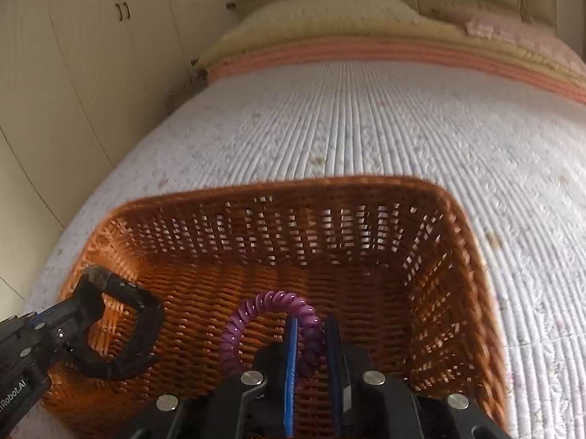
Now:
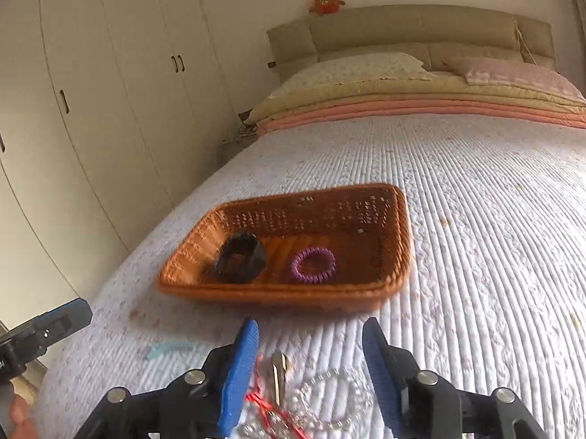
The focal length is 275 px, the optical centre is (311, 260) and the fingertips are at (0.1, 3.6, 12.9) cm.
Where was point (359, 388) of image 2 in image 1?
out of view
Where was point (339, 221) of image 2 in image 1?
[324, 243]
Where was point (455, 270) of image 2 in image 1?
[522, 350]
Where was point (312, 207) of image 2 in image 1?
[272, 214]
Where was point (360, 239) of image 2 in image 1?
[365, 282]
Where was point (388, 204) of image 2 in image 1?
[427, 223]
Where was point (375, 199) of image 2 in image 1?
[400, 209]
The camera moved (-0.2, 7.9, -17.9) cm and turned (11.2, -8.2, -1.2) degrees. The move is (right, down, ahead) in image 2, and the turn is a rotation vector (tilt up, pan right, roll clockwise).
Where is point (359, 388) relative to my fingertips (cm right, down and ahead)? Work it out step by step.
Same point in image 1: out of view, so can't triangulate
Depth ~ 21.0 cm
Right of the camera ~ 4.0 cm
Down from the camera ~ 10.8 cm
Offset = (right, down, depth) - fingertips = (4.0, 10.8, 21.0) - (0.1, 3.6, 12.9) = (3.9, 7.2, 8.1) cm
Between the fingers? no
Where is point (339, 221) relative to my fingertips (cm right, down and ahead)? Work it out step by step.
Same point in image 1: (324, 243)
Lens distortion: small
Corrected for the turn = (324, 243) rotated by (-11.2, 8.2, 1.2) degrees = (364, 298)
Parallax in y = 298 - 221 = 77 px
Pixels from centre = 298 - 260 = 38 px
Depth = (focal length * move down - pixels from centre * move ahead) / parallax = (275 * 7.9 - 38 * (-17.9)) / 77 = (2172.5 - (-680.2)) / 77 = 2852.7 / 77 = 37.0 cm
Right of the camera = (x - centre x) * depth / focal length = (339 - 311) * 37.0 / 275 = 3.8 cm
Down from the camera = (y - centre y) * depth / focal length = (221 - 260) * 37.0 / 275 = -5.2 cm
Offset = (right, down, depth) - fingertips = (3.8, -5.2, 37.0) - (0.1, 3.6, 12.9) = (3.7, -8.8, 24.1) cm
Between the fingers? no
